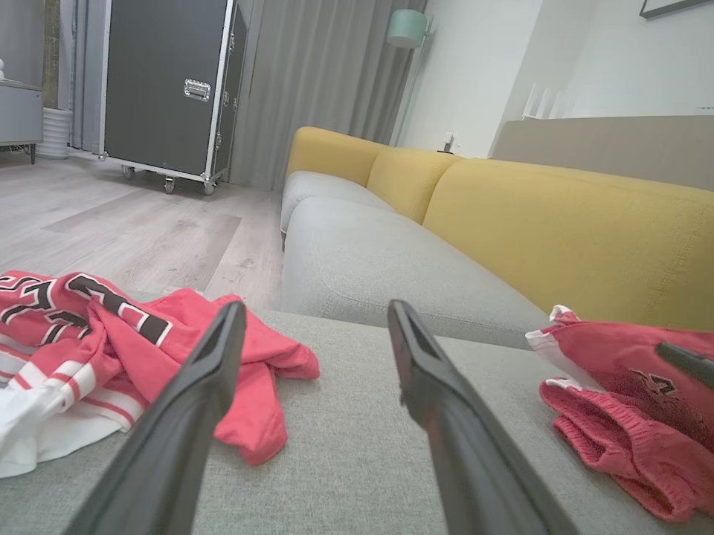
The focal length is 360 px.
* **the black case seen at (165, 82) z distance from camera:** 217.5 centimetres.
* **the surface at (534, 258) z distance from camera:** 101.4 centimetres.
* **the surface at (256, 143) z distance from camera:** 345.9 centimetres.
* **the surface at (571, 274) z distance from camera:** 88.9 centimetres.
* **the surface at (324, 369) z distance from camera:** 33.0 centimetres.
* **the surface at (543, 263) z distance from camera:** 98.0 centimetres.
